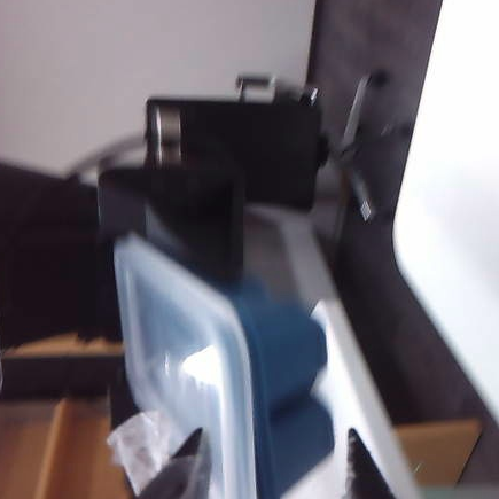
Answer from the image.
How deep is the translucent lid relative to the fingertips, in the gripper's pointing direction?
Depth-wise, along the approach, the translucent lid lies in front of the fingers by 4.1 centimetres.

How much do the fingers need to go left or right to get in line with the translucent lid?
Measured sideways from the fingers, the position of the translucent lid is 2.6 centimetres left.

